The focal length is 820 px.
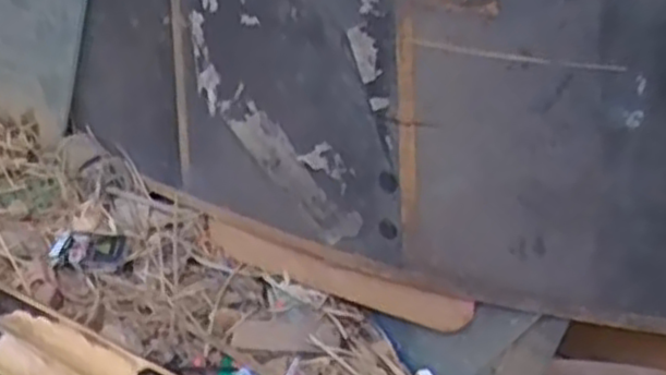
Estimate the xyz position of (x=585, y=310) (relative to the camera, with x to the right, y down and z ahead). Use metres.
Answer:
(0.279, 0.135, 0.912)

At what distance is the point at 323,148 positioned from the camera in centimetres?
101.2

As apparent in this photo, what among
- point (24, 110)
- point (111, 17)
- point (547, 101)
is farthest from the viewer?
point (24, 110)

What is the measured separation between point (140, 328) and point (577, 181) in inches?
23.89

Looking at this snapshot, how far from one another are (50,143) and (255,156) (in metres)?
0.54

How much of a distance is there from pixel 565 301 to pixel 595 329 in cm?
5.8

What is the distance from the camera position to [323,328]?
1.07m

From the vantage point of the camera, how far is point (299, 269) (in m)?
1.14

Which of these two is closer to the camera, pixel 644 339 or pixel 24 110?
pixel 644 339

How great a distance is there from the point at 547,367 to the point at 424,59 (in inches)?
15.08

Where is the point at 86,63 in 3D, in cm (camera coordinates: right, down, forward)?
(-42.5, -21.3, 140.5)

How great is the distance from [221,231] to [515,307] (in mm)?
483

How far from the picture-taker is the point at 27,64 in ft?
4.88

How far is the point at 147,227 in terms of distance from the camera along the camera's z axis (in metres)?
1.27

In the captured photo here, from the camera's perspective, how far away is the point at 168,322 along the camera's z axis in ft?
3.62

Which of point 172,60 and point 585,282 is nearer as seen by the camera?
point 585,282

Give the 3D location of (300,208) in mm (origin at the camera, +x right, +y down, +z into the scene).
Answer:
(-43, 28, 1082)

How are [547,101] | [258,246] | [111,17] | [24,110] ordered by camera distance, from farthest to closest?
[24,110]
[111,17]
[258,246]
[547,101]

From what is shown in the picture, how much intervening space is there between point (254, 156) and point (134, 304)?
0.27 m

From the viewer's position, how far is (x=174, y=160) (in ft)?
4.23

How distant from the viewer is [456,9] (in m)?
0.83

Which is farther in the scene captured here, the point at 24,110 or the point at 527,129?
the point at 24,110

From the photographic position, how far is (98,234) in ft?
4.01
